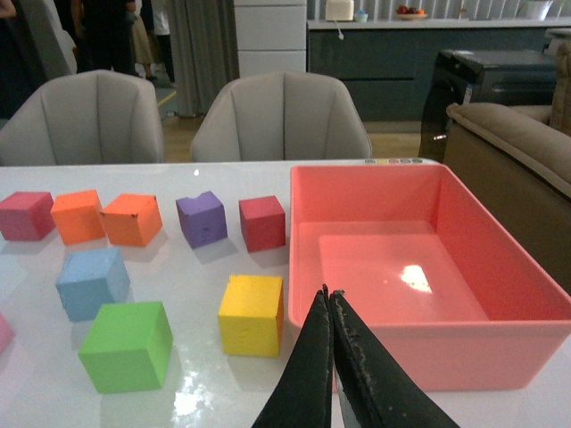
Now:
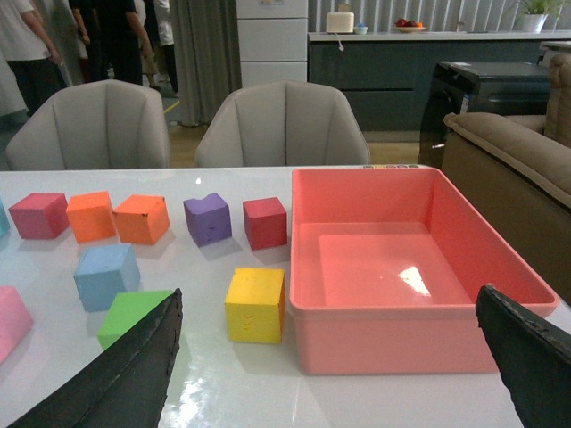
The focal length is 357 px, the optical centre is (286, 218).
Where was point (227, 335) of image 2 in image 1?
[222, 347]
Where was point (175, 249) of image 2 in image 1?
[167, 251]
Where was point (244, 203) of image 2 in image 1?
[240, 202]
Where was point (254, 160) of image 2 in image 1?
[252, 154]
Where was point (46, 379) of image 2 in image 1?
[25, 399]
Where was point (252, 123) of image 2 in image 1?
[250, 115]
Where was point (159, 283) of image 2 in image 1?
[149, 289]
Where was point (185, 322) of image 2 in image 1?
[176, 333]
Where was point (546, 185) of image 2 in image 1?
[553, 178]
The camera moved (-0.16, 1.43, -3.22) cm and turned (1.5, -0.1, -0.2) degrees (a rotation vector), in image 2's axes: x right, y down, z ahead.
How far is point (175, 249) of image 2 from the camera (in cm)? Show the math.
Same point in image 1: (167, 251)
Lens distortion: small
Without the rotation = (167, 251) rotated by (-1.5, 0.1, 0.2) degrees = (167, 260)
Parallax in y = 260 - 249 = 11 px
Pixels from centre = 260 - 218 = 42 px
Depth = (focal length · move down - pixels from centre · move ahead) / parallax = (357 · 1.43 - 42 · (-3.22)) / 11 = (510.51 - (-135.24)) / 11 = 645.75 / 11 = 58.7 cm
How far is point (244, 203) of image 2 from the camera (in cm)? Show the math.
Same point in image 1: (240, 202)
Lens distortion: small
Without the rotation = (240, 202) rotated by (-1.5, 0.1, 0.2) degrees = (241, 211)
Parallax in y = 211 - 203 = 8 px, too small to triangulate
Estimated depth ≈ 58.2 cm
